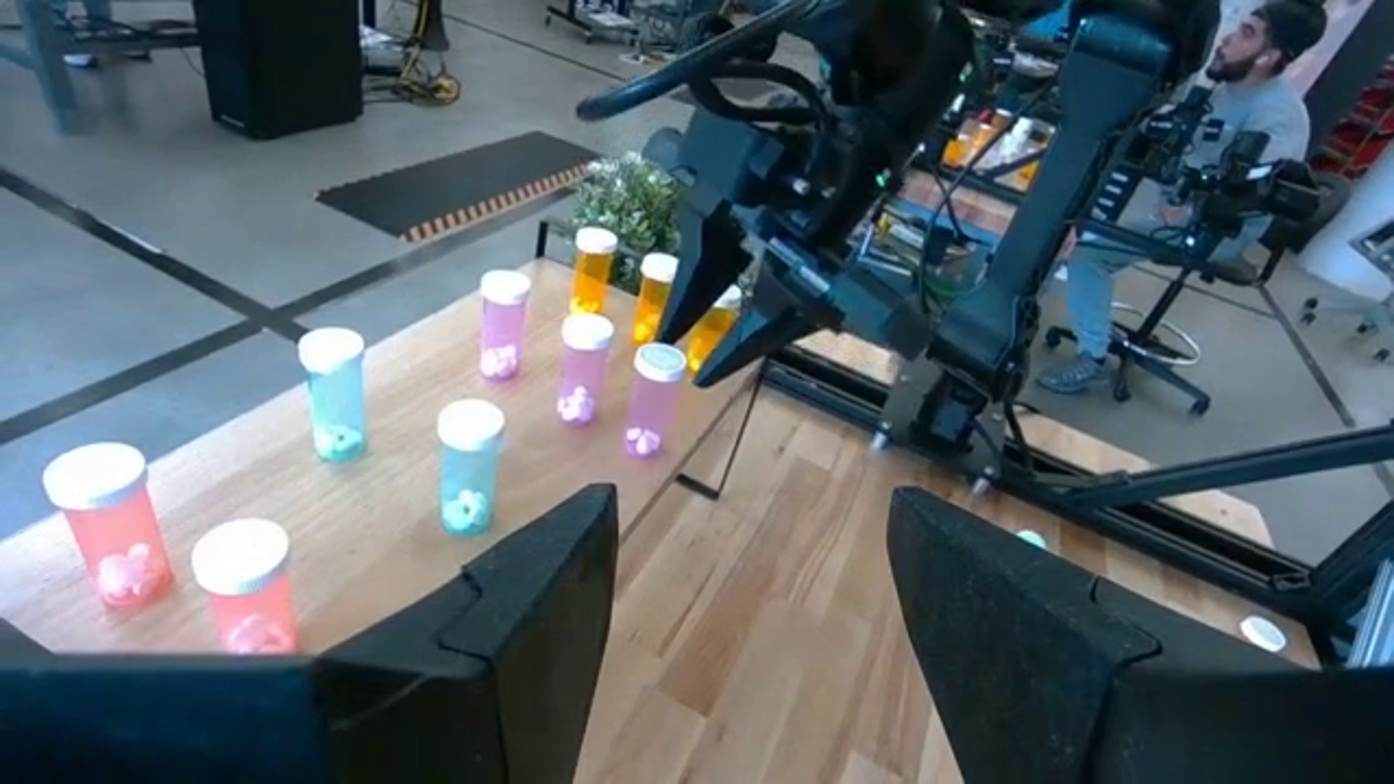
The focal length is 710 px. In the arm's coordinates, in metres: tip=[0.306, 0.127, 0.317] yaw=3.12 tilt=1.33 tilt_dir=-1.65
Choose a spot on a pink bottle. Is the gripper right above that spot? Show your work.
Pink bottle: pixel (94, 475)
Where the gripper would land: below the picture
Offset right in the picture ≈ -0.190 m
Offset up in the picture ≈ 0.097 m
Picture right, in the arm's axes = (cos(yaw), sin(yaw)) = (cos(3.12), sin(3.12)) = (-1.000, 0.022)
Picture up, in the arm's axes = (-sin(yaw), cos(yaw)) = (-0.022, -1.000)
Move = offset right × picture right + offset up × picture up = -0.190 × (-1.000, 0.022) + 0.097 × (-0.022, -1.000) = (0.188, -0.101) m
Target = tip + move = (0.306, 0.127) + (0.188, -0.101) = (0.494, 0.026) m
Distance to move = √(0.188² + (-0.101)²) = 0.213 m
Lined up (within 0.02 m)? 0.213 ≥ 0.02, so no
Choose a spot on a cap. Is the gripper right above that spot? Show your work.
Cap: pixel (245, 547)
Where the gripper would land: below the picture
Offset right in the picture ≈ -0.134 m
Offset up in the picture ≈ 0.079 m
Picture right, in the arm's axes = (cos(yaw), sin(yaw)) = (cos(3.12), sin(3.12)) = (-1.000, 0.022)
Picture up, in the arm's axes = (-sin(yaw), cos(yaw)) = (-0.022, -1.000)
Move = offset right × picture right + offset up × picture up = -0.134 × (-1.000, 0.022) + 0.079 × (-0.022, -1.000) = (0.132, -0.082) m
Target = tip + move = (0.306, 0.127) + (0.132, -0.082) = (0.438, 0.045) m
Distance to move = √(0.132² + (-0.082)²) = 0.155 m
Lined up (within 0.02 m)? 0.155 ≥ 0.02, so no
